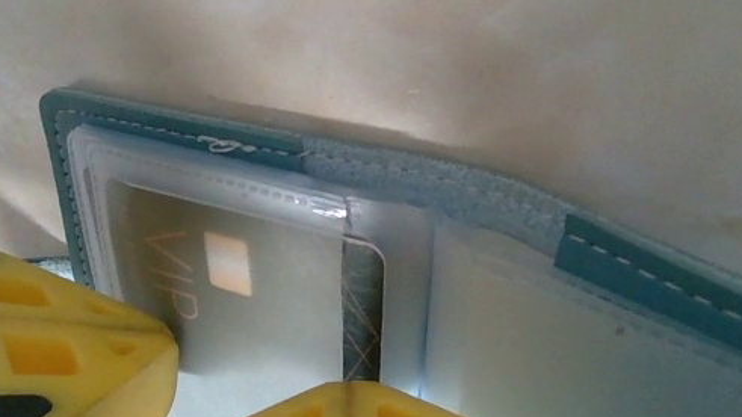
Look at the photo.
### Is the VIP card at <213, 272> to the left of the tool center point of the end effector? Reply YES or NO.
YES.

### Quick check: is the dark card at <361, 318> more than 1 in off the gripper's aim line? Reply YES or NO.
NO.

